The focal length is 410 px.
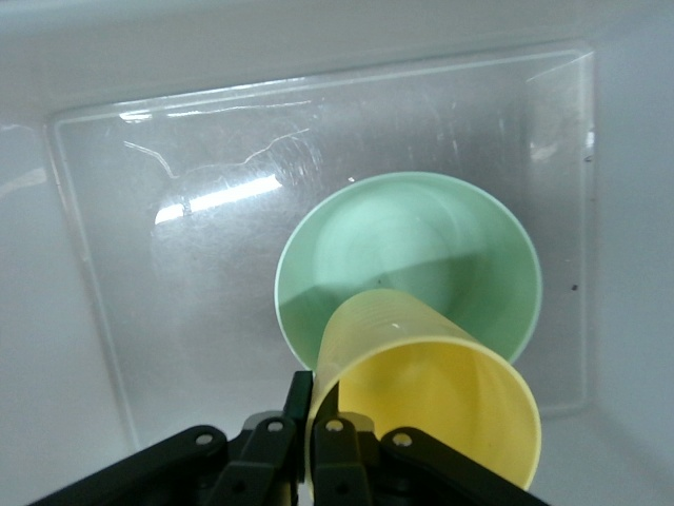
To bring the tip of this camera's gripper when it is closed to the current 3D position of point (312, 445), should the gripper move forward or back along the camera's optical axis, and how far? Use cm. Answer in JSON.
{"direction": "back", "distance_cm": 3.9}

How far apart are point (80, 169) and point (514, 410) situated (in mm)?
244

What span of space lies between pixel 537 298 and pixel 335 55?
0.16 meters

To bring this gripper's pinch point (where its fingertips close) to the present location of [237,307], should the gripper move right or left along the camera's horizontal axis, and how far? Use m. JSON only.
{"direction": "left", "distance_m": 0.050}

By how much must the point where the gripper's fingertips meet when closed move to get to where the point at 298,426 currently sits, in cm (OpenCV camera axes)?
(-0.3, -1.0, -3.8)

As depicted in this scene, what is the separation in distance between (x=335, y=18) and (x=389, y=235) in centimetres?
11.5

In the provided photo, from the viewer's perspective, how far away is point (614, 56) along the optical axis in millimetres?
200

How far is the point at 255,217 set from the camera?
23.1 centimetres

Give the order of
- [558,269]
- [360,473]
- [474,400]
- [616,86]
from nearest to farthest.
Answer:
[360,473] < [474,400] < [616,86] < [558,269]

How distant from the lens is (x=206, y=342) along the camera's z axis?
0.806 feet

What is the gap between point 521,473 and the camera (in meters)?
0.13

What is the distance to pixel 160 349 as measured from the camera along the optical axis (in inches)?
9.71

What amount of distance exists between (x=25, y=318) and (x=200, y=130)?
0.430 ft

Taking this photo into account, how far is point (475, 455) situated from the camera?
0.15m

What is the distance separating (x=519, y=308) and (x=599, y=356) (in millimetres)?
76

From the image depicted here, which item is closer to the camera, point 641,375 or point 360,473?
point 360,473

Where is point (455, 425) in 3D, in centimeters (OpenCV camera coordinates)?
(4.7, 6.8, 16.6)

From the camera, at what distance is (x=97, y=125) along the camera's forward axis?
22.0cm

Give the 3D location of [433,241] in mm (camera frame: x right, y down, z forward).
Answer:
(53, -9, 232)

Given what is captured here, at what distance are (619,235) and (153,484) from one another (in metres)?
0.24

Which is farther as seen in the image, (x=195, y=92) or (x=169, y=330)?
(x=169, y=330)

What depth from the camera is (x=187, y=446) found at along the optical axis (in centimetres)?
10.7

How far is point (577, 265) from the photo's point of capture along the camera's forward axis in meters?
0.23

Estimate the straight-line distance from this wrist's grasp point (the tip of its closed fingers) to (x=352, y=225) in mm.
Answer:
106

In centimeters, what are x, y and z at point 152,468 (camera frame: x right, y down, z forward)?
(-4.6, 5.2, 9.9)

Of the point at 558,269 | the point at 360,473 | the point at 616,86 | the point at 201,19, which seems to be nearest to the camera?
the point at 360,473

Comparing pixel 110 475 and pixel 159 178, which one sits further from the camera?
pixel 159 178
